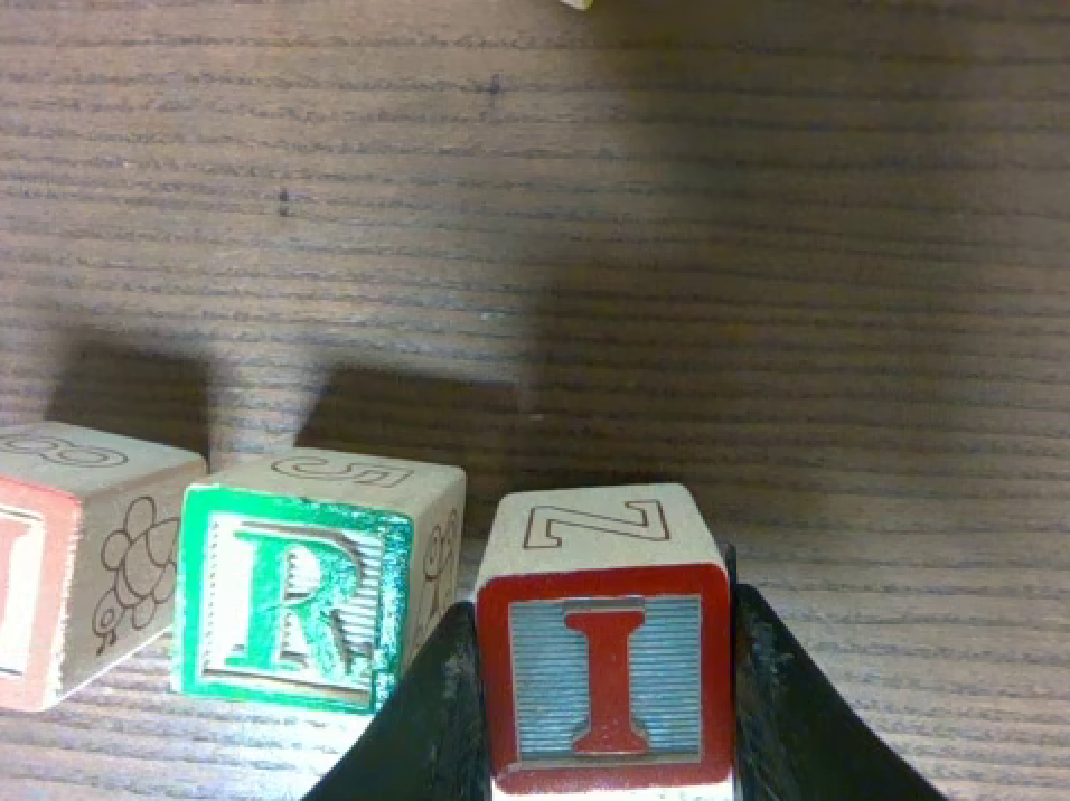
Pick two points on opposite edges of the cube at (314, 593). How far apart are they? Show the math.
True size ≈ 3.6 cm
Edges: (302, 704), (330, 453)
Size in pixels = √((330 − 302)² + (704 − 453)²) = 253 px
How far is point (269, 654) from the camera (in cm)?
9.1
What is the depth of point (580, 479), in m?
0.118
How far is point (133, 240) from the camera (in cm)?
11.8
